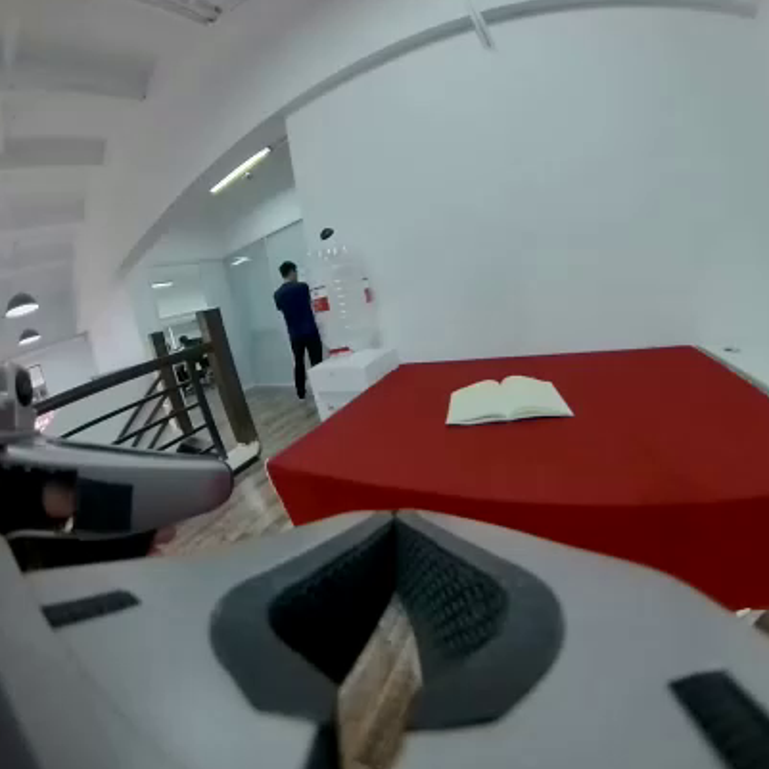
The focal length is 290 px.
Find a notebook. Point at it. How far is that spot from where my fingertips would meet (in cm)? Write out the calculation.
Where the fingertips would meet: at (371, 506), depth ≈ 10.7 cm
Notebook: at (509, 397), depth ≈ 70.6 cm
Forward = object depth - fingertip depth = 70.6 - 10.7 = 59.9 cm
Right of the fingertips ≈ 31.1 cm
Down from the fingertips ≈ 1.7 cm
Total distance = sqrt(forward^2 + right^2 + down^2) = sqrt(59.9^2 + 31.1^2 + 1.7^2) = 67.5 cm
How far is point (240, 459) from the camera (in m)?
2.363
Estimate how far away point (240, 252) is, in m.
4.380
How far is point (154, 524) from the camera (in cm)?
9.0
